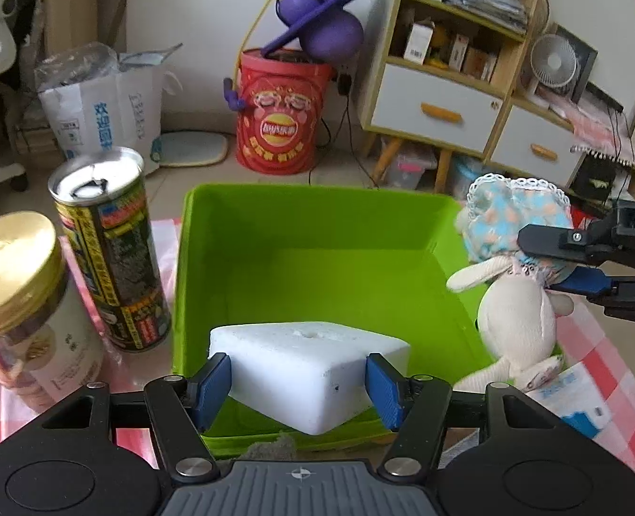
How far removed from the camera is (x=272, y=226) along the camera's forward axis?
30.0cm

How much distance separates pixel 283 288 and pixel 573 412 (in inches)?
8.85

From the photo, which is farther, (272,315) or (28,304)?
(272,315)

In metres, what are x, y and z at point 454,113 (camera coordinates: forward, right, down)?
(0.854, 0.371, -0.392)

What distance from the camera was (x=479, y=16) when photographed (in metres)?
0.66

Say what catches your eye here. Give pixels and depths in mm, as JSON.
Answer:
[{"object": "tall drink can", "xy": [109, 250], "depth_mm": 158}, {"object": "red bucket", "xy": [280, 121], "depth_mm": 904}, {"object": "white foam block", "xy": [308, 373], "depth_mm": 113}, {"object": "gold-lidded jar", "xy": [12, 302], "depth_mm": 113}, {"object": "green bin", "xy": [301, 254], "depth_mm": 317}]

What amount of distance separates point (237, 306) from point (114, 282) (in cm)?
10.7

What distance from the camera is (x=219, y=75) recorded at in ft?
3.33

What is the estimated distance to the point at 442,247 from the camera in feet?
1.11

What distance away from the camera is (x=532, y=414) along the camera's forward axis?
0.245ft

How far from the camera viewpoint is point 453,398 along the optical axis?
0.09 m

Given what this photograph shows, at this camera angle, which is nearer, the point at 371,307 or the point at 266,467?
the point at 266,467

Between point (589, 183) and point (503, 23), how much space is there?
2.129 ft

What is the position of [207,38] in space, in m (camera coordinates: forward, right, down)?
(0.928, -0.335, -0.703)

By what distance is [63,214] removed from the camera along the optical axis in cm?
14.0

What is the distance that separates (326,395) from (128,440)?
14.4 cm

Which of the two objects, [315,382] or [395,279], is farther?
[395,279]

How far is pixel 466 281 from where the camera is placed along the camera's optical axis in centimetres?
19.8
